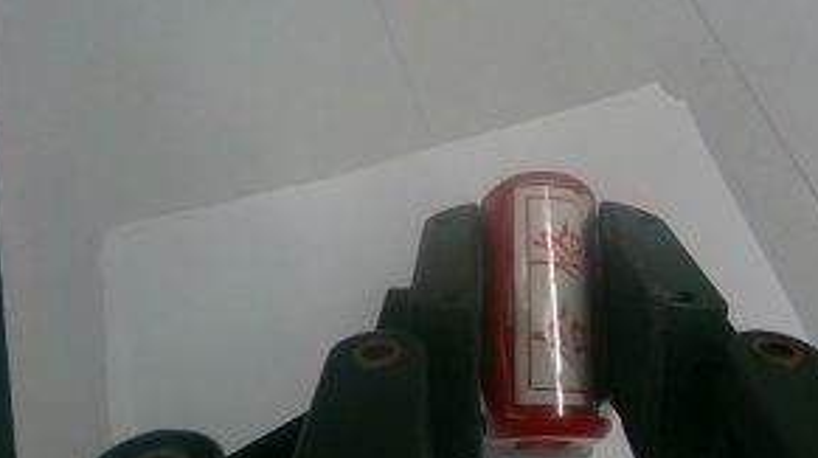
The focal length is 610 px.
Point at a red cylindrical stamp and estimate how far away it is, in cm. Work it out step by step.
Position in the image: (538, 209)
Endpoints: (531, 172), (549, 447)
Size in the image = √((549 - 531)² + (447 - 172)²) = 276 px
Actual size ≈ 4.7 cm
Depth = focal length × actual size / size in the image = 610 × 4.7 / 276 = 10.4 cm
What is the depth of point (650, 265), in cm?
8.4
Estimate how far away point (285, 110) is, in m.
0.16
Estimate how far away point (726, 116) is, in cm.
17.0
